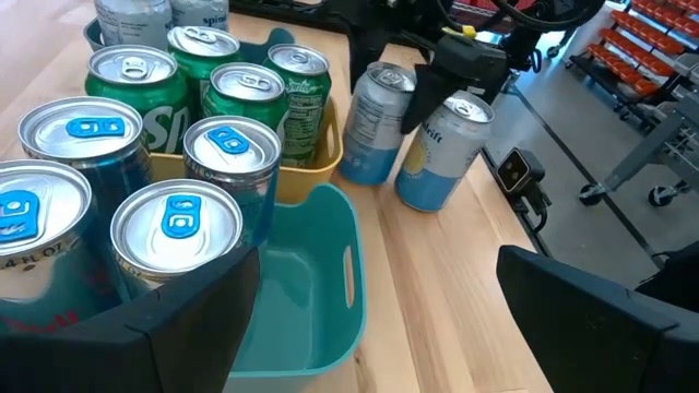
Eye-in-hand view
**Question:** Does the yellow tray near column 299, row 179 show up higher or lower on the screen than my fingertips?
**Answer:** higher

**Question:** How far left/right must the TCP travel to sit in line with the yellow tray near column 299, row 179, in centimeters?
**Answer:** left 5.4 cm

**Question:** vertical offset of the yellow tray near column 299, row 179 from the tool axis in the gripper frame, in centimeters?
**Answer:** down 2.8 cm

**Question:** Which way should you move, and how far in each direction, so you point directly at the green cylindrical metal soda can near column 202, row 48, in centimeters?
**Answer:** left 13.5 cm and up 7.4 cm

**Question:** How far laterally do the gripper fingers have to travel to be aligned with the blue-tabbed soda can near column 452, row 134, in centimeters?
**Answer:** right 8.2 cm

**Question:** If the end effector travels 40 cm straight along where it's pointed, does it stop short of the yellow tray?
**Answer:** no

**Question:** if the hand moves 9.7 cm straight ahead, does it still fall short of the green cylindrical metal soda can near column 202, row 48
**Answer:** yes

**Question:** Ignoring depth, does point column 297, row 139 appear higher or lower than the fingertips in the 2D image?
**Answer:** higher

